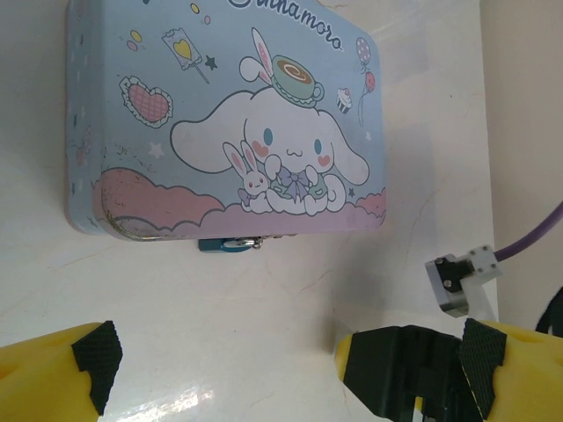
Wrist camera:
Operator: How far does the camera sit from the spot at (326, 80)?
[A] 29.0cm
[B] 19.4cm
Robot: B
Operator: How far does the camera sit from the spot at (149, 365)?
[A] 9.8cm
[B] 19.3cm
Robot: B
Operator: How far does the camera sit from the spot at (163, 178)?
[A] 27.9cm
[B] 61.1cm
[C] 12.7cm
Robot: C
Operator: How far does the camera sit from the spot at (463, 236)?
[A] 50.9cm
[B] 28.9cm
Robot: A
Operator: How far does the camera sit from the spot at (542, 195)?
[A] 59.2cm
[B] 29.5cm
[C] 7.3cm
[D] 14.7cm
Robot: A
